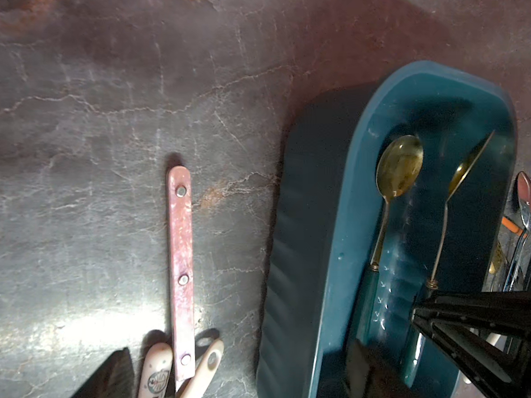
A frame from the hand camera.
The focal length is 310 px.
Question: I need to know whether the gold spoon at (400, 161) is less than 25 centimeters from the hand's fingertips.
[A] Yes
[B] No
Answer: [A] Yes

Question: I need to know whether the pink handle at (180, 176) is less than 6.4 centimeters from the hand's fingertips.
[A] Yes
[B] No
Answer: [B] No

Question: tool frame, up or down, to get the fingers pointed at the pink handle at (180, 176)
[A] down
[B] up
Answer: [B] up

